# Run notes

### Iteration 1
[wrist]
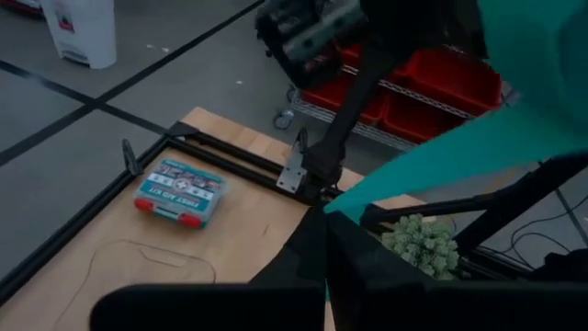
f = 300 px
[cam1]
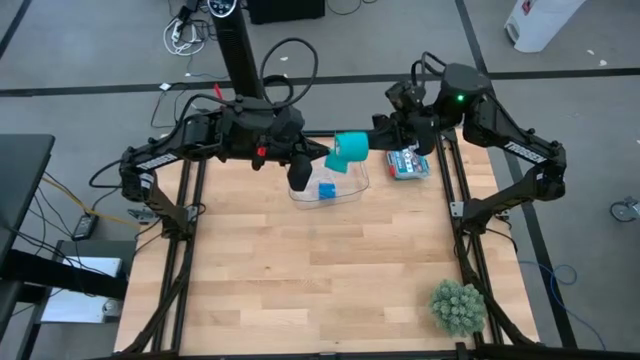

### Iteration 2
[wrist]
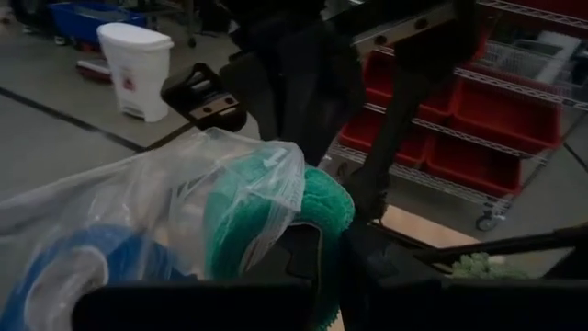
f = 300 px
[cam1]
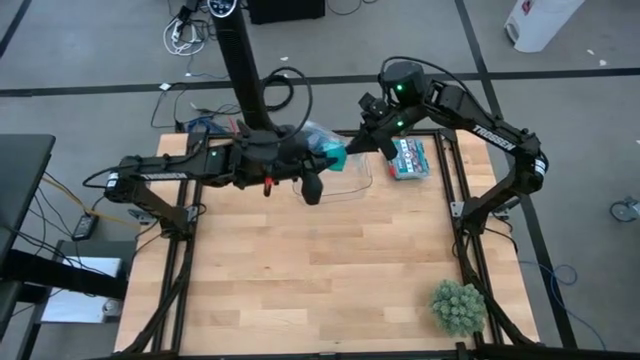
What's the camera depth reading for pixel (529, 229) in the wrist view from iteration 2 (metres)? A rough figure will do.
2.2 metres
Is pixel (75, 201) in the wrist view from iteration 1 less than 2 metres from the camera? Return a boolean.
true
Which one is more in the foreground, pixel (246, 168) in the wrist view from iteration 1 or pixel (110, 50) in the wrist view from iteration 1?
pixel (246, 168) in the wrist view from iteration 1
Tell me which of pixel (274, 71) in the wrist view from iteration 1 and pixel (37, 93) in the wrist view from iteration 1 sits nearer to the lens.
pixel (37, 93) in the wrist view from iteration 1
